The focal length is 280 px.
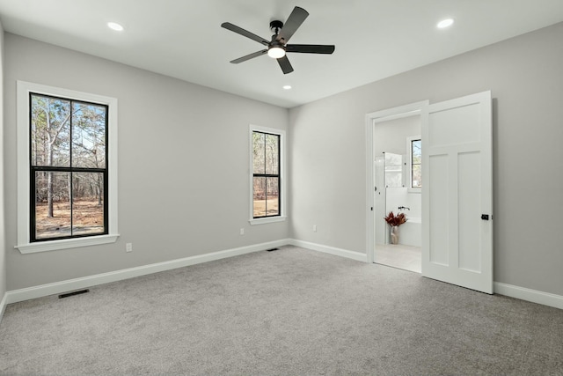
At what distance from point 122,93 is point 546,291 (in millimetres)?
5454

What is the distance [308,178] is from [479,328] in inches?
140

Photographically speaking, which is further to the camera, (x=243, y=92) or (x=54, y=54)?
(x=243, y=92)

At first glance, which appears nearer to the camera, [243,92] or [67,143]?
[67,143]

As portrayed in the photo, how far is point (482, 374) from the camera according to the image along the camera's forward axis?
186 centimetres

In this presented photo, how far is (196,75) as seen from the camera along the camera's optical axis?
4.14 metres

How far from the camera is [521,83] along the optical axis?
3.09 meters

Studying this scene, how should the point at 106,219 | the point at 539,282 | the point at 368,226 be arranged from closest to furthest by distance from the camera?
1. the point at 539,282
2. the point at 106,219
3. the point at 368,226

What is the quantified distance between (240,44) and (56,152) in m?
2.51

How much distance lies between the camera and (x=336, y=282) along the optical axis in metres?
3.64

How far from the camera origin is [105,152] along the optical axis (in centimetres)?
366

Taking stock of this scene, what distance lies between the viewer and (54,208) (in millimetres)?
3326

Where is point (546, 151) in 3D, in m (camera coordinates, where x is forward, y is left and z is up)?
(2.94, -2.76, 0.39)

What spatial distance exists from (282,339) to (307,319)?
0.42 metres

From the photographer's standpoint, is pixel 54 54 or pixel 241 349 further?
pixel 54 54

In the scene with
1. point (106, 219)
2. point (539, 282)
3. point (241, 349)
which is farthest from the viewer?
point (106, 219)

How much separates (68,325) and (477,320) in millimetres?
3720

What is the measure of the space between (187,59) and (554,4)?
3830 mm

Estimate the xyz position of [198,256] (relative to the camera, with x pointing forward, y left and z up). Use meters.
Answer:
(4.49, 1.32, -1.09)

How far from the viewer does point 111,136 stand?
3.65 metres

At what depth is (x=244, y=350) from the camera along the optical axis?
2.15 m

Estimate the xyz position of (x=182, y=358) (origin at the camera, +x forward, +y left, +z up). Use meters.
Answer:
(2.04, 0.72, -1.24)

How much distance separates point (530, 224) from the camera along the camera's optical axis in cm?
303
